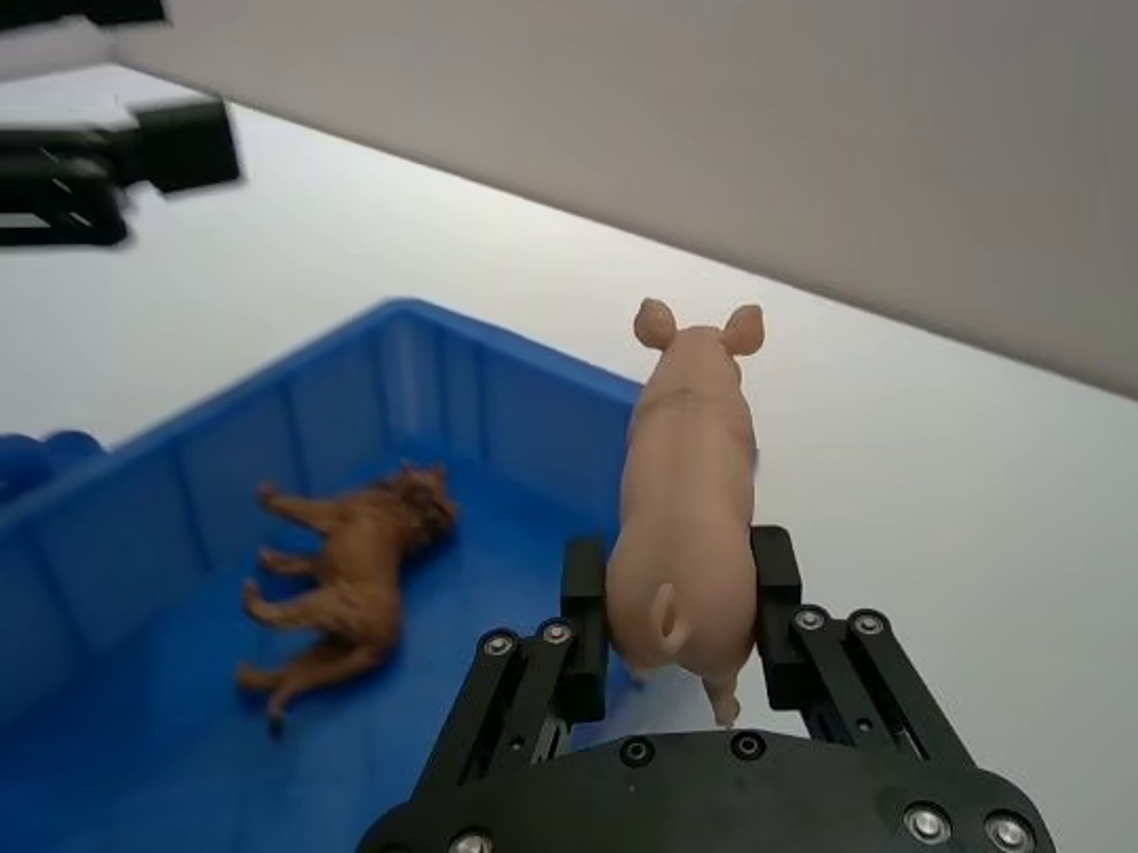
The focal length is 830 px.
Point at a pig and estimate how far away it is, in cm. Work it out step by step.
Pixel: (683, 567)
Edges: (621, 508), (751, 516)
Apparent size = √((751 − 621)² + (516 − 508)²) = 130 px
Actual size ≈ 2.6 cm
Depth = focal length × actual size ÷ apparent size = 830 × 2.6 ÷ 130 = 16.6 cm
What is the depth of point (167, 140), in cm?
17.1
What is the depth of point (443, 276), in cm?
52.9
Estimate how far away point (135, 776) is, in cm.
25.0
